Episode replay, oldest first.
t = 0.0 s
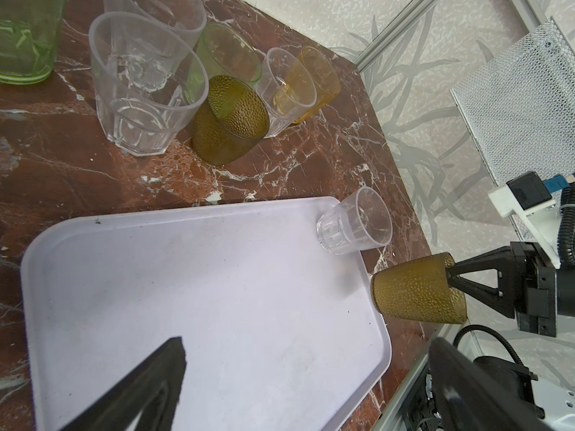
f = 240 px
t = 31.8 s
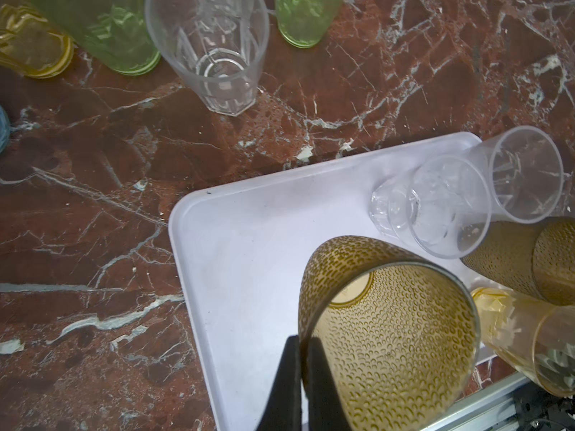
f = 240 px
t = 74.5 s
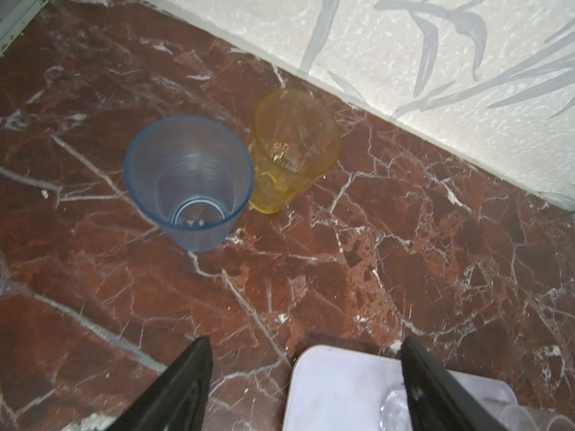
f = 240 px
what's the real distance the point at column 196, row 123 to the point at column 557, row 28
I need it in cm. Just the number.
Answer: 48.8
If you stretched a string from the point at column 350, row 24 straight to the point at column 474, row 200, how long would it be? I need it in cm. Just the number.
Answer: 39.7
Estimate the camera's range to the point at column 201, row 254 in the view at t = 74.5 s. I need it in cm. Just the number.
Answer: 29.8
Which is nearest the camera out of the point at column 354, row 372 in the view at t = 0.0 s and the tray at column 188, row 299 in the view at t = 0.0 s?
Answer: tray at column 188, row 299 in the view at t = 0.0 s
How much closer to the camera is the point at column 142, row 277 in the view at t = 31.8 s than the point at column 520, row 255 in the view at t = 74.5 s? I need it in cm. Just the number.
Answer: 20.9
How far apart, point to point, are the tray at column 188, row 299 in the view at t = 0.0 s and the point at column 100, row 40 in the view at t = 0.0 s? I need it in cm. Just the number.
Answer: 21.1
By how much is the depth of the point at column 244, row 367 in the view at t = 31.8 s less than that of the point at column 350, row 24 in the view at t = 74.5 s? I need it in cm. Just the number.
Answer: 9.7
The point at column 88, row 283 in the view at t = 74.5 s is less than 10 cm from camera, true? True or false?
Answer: false
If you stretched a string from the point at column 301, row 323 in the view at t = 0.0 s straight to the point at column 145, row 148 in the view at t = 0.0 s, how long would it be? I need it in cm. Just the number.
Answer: 25.5
